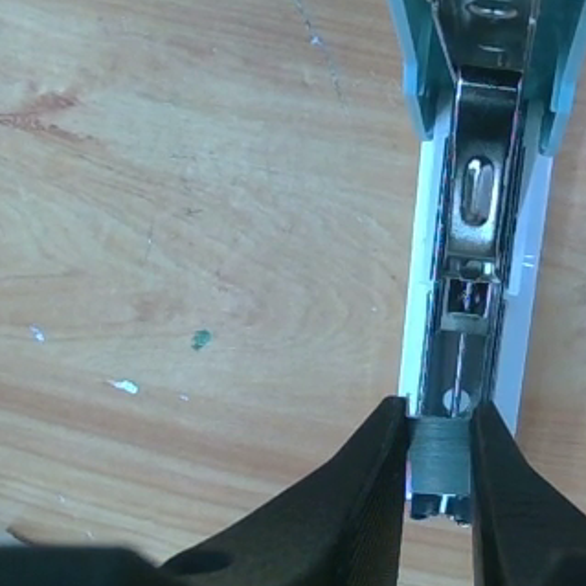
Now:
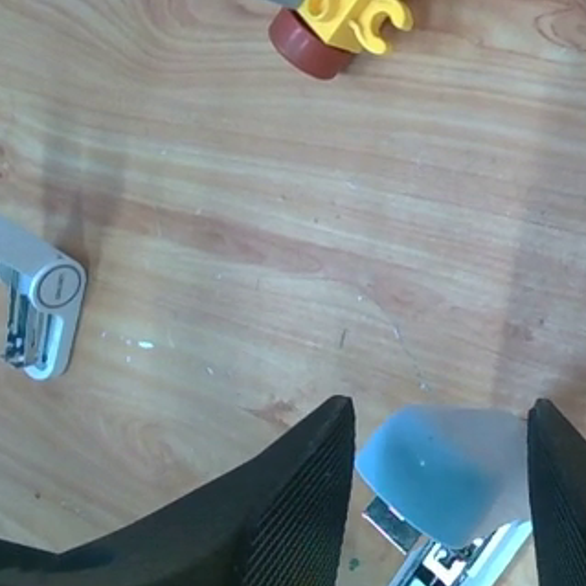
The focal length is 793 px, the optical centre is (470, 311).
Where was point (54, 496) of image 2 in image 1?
out of view
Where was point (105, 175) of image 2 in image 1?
out of view
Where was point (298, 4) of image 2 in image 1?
out of view
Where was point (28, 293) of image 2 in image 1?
out of view
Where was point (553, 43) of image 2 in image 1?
out of view
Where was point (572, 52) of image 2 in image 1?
out of view
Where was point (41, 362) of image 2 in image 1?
out of view
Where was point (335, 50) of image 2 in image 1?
out of view
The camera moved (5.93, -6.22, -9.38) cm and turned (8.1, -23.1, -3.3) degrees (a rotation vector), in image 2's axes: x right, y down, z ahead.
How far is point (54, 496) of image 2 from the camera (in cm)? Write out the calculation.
Match in image 1: out of view, so can't triangulate
Depth by eye ≈ 38.5 cm
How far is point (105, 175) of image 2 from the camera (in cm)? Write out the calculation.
Match in image 1: out of view, so can't triangulate
Depth by eye ≈ 34.2 cm
